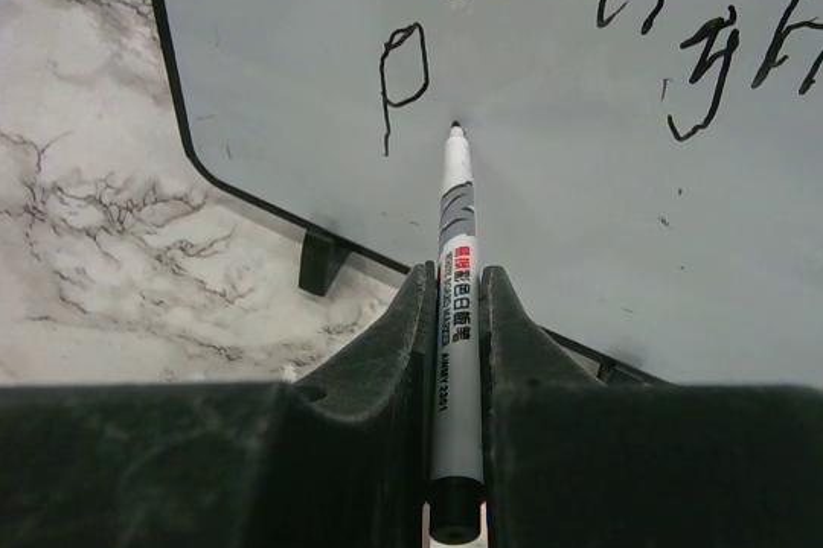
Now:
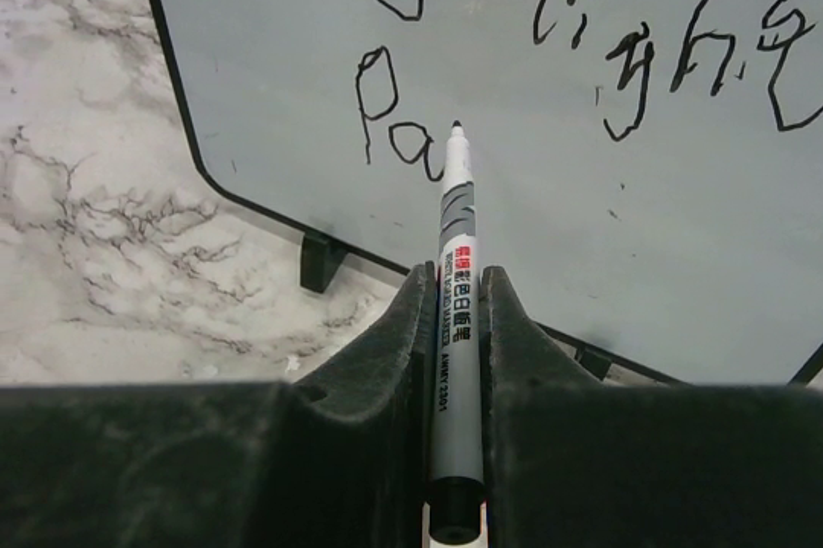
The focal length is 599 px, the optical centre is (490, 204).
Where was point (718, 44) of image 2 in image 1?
[817, 35]
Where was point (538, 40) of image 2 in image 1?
[603, 22]
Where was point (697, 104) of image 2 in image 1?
[781, 103]
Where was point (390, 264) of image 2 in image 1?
[400, 266]
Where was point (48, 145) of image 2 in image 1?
[15, 122]
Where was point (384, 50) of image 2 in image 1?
[418, 28]
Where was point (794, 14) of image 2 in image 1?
out of view
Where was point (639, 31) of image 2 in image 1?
[724, 16]
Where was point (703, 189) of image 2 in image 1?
[773, 198]
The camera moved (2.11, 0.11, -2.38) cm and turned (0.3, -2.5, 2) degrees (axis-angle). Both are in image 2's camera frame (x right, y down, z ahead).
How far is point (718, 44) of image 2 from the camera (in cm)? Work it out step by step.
In image 1: (817, 35)
Lens distortion: small
With the camera's turn undone = (817, 35) rotated by (-0.3, 2.5, -2) degrees = (845, 22)
Parallax in x = 845 - 718 = 127 px
Pixels from centre = 845 - 490 = 355 px
Depth = (focal length · move right - pixels from centre · move ahead) / parallax = (599 · 2.11 - 355 · (-2.38)) / 127 = (1263.89 - (-844.9)) / 127 = 2108.79 / 127 = 16.6 cm
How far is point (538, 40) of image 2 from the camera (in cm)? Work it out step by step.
In image 1: (603, 22)
Lens distortion: small
With the camera's turn undone = (603, 22) rotated by (-0.3, 2.5, -2) degrees = (624, 19)
Parallax in x = 624 - 538 = 86 px
Pixels from centre = 624 - 490 = 134 px
Depth = (focal length · move right - pixels from centre · move ahead) / parallax = (599 · 2.11 - 134 · (-2.38)) / 86 = (1263.89 - (-318.92)) / 86 = 1582.81 / 86 = 18.4 cm
